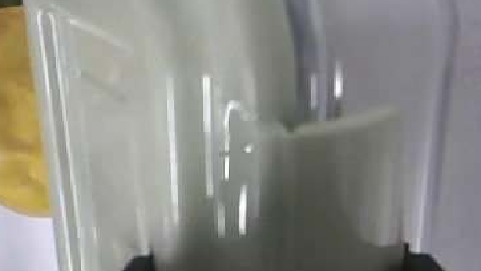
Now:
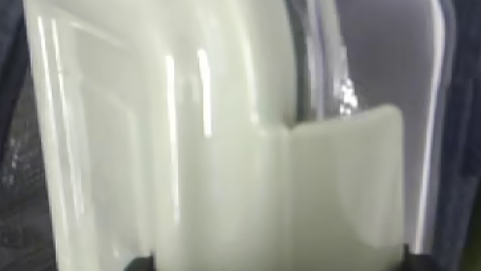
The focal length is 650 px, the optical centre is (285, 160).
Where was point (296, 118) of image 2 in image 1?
moved
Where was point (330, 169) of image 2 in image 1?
moved
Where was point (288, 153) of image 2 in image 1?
moved
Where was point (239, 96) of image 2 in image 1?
moved
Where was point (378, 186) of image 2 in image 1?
moved
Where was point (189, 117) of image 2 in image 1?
moved
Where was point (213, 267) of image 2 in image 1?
moved
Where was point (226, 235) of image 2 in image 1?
moved
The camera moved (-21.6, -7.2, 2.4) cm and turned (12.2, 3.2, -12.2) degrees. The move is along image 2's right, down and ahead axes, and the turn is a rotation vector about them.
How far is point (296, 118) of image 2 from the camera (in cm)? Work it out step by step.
Same point in image 1: it moved, so can't triangulate
Depth ~ 8.6 cm
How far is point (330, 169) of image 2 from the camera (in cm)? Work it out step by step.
Same point in image 1: it moved, so can't triangulate
Depth ~ 8.7 cm
